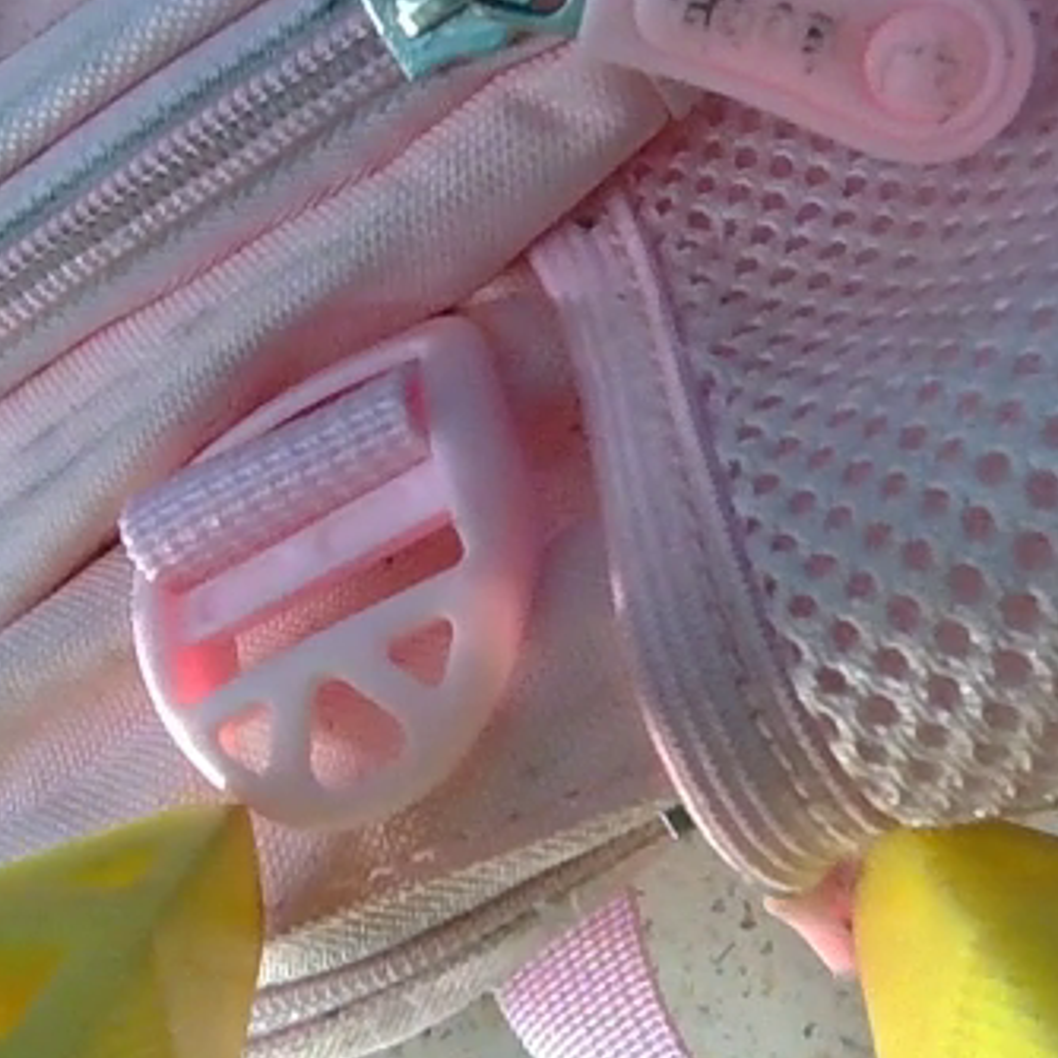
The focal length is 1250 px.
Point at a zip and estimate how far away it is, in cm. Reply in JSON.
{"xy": [894, 52], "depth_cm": 8.9}
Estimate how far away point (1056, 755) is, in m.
0.08
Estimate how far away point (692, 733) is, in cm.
8.8
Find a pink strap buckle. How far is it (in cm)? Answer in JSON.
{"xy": [381, 473], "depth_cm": 9.8}
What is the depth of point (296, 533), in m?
0.10
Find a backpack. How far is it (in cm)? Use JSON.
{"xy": [261, 264], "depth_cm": 10.5}
